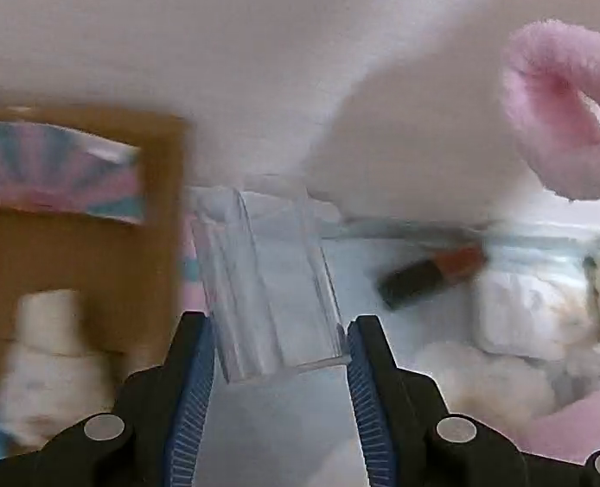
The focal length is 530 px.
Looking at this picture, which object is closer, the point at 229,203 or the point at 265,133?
the point at 229,203

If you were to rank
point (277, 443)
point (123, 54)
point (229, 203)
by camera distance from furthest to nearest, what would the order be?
point (277, 443) → point (123, 54) → point (229, 203)

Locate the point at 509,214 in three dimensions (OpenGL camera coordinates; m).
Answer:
(0.140, 0.019, -0.338)

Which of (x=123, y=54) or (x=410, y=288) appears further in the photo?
(x=410, y=288)

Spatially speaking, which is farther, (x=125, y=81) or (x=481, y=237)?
(x=481, y=237)

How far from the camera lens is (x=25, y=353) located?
264mm

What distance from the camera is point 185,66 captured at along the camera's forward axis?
0.227 m

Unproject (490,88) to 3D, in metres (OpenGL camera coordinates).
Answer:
(0.093, 0.075, -0.241)

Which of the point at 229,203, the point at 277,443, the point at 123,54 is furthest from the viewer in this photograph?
the point at 277,443

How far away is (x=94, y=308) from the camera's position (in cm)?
31.1

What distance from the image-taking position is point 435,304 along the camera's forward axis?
0.358 metres

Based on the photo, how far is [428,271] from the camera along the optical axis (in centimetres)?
35.7

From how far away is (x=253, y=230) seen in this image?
0.141 meters

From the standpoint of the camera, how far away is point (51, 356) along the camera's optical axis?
0.267 metres

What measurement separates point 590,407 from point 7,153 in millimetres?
401

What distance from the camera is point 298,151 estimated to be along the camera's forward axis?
0.903 ft

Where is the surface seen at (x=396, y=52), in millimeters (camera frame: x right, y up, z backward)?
(43, 84, -222)

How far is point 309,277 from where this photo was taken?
139mm

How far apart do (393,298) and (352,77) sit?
16.5cm

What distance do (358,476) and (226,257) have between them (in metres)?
0.212

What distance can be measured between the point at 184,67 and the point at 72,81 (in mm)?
57

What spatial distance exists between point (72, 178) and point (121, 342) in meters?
0.101

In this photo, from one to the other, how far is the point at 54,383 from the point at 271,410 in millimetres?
126
